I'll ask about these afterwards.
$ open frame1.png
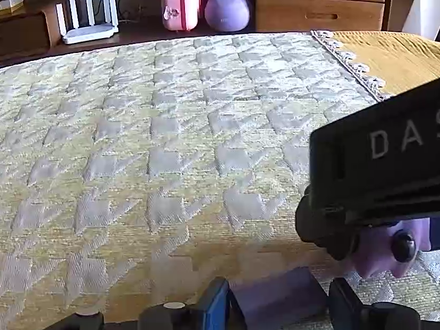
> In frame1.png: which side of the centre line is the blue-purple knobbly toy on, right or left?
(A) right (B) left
(A)
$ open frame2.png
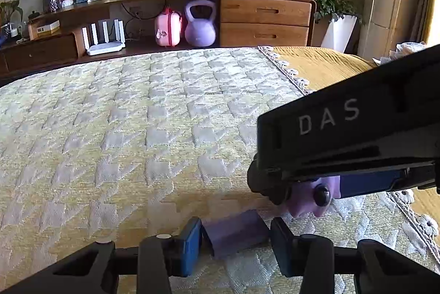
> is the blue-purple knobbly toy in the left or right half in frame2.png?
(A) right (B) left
(A)
